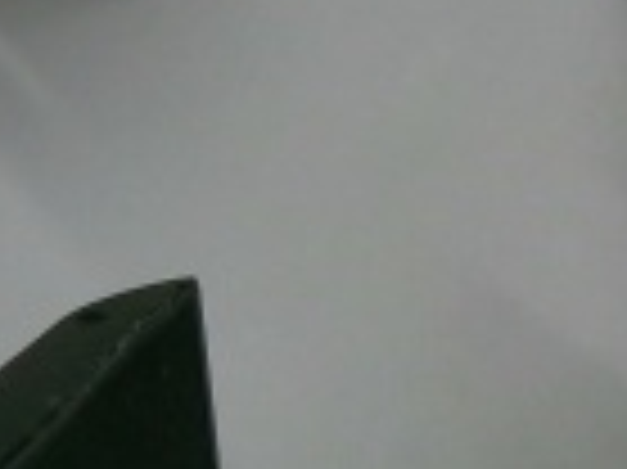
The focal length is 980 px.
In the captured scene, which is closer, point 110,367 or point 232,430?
point 110,367

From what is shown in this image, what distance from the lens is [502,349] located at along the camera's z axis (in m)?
0.139

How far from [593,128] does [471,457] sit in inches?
2.33

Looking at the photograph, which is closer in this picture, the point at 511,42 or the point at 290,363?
the point at 290,363

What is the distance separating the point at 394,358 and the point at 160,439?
0.210ft

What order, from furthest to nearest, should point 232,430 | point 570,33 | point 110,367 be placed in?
point 570,33 → point 232,430 → point 110,367

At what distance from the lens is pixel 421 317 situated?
0.485 feet

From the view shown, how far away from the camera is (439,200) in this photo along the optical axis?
0.160 m

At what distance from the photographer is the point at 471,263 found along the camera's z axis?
150mm

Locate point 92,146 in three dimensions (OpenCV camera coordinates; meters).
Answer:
(-0.040, -0.016, 0.198)

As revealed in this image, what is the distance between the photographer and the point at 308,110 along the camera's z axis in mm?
183

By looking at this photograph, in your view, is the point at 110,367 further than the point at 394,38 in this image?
No

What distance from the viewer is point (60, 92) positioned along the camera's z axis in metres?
0.212

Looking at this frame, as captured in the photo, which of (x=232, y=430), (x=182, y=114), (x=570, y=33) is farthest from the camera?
(x=182, y=114)

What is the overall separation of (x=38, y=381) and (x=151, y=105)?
4.98 inches

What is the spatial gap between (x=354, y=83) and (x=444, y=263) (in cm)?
4.7

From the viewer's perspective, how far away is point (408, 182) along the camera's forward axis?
16.4cm

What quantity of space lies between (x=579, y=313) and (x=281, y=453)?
47 millimetres

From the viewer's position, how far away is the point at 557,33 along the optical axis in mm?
172

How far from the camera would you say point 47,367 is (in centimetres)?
8.1

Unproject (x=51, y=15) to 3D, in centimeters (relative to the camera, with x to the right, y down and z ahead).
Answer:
(-5.4, -4.7, 22.8)

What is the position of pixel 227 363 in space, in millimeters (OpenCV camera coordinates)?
(-12, 20, 157)
